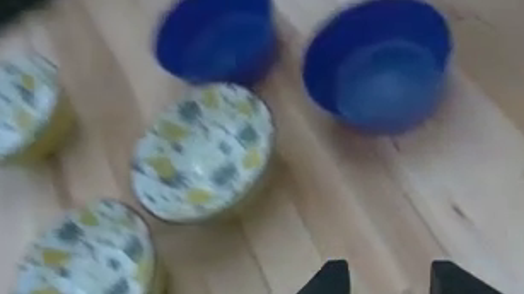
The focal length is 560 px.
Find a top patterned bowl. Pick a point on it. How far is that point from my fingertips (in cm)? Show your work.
Where the fingertips would meet: at (389, 280), depth ≈ 10.9 cm
Top patterned bowl: at (203, 149), depth ≈ 47.6 cm
Forward = object depth − fingertip depth = 47.6 − 10.9 = 36.7 cm
Right of the fingertips ≈ -12.4 cm
Down from the fingertips ≈ -4.9 cm
Distance = √(forward² + right² + down²) = √(36.7² + (-12.4)² + (-4.9)²) = 39.0 cm
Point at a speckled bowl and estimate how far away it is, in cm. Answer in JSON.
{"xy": [5, 123], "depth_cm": 55.6}
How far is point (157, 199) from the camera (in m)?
0.437
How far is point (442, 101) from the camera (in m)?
0.448
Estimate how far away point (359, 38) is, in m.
0.481
